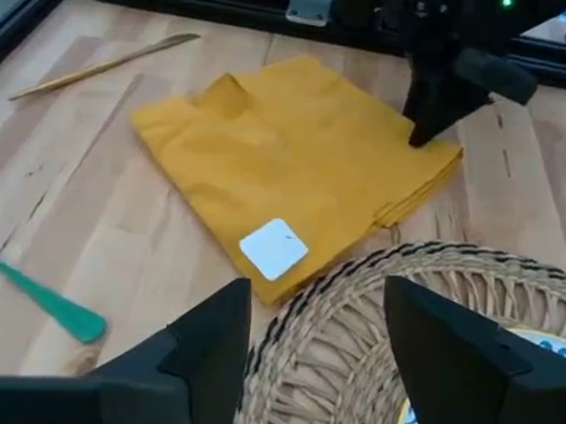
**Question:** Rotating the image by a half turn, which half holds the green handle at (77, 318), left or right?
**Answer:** right

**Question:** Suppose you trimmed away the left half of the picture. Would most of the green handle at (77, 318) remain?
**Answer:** no

